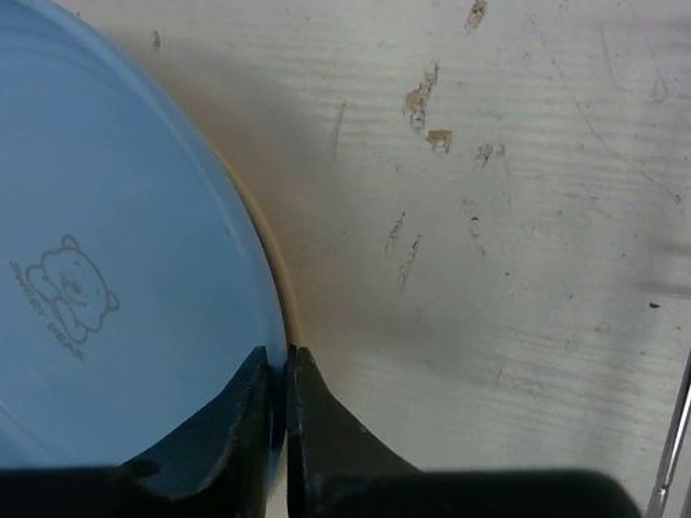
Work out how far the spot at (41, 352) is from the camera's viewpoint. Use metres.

About 0.18m from the camera.

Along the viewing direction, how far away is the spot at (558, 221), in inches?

Around 7in.

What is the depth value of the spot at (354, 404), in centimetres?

It's roughly 19cm from the lens.

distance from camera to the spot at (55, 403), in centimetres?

Depth: 19cm.

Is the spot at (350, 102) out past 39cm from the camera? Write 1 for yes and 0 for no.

0

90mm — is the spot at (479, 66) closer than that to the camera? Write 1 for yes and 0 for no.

0

